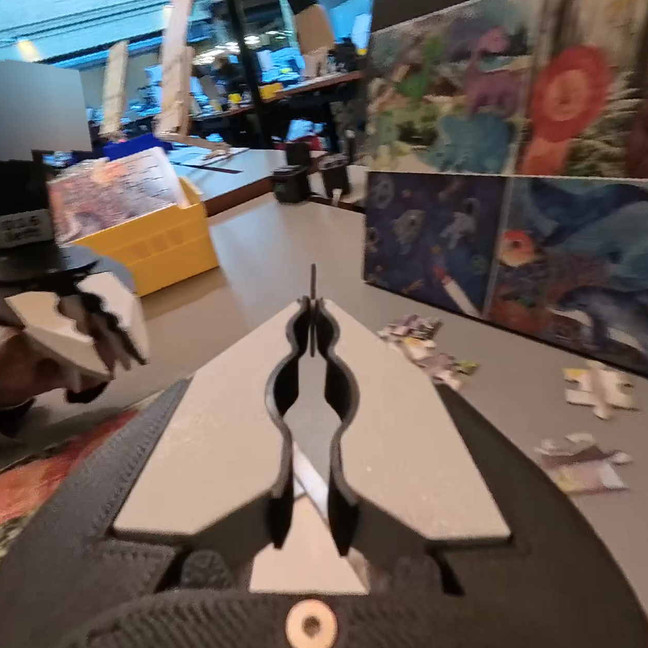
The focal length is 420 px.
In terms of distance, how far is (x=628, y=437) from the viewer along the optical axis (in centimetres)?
22.9

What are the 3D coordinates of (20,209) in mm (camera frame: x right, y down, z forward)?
(-216, -81, 294)

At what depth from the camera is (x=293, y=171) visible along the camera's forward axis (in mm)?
758

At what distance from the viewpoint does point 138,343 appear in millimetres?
250

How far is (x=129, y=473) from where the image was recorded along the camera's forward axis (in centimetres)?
7.1

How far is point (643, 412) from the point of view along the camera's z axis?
240 mm

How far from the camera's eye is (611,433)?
0.233m

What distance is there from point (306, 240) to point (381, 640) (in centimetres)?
57.5

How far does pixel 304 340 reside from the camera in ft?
0.410

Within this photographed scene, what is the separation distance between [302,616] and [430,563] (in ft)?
0.065

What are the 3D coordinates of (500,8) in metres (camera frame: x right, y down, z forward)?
(0.114, -0.204, 0.282)

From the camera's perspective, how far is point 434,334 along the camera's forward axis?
347 millimetres

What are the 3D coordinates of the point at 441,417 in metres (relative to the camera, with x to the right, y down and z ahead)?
(0.024, 0.019, 0.085)

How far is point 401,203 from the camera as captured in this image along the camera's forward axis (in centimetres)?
38.5

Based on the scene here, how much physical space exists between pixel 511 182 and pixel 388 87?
147mm
